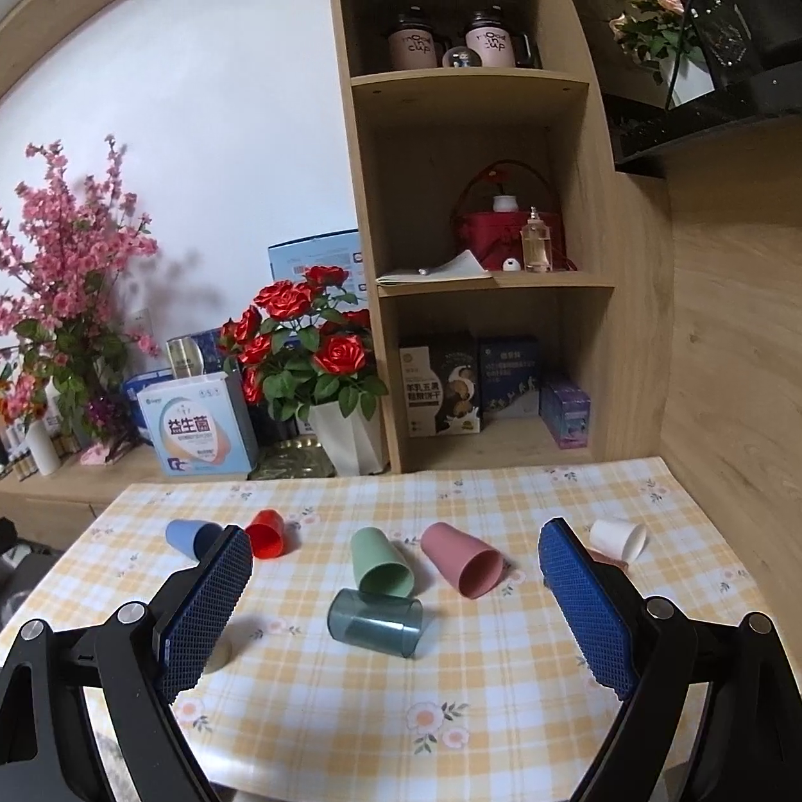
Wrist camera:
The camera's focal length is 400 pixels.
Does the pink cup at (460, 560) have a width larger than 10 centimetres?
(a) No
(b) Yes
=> a
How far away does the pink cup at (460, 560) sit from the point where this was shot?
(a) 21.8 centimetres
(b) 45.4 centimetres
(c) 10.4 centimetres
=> b
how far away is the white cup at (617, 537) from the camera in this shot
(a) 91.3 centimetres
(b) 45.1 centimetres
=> b
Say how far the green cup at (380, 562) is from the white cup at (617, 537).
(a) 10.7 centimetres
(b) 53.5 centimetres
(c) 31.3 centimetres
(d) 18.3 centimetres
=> c
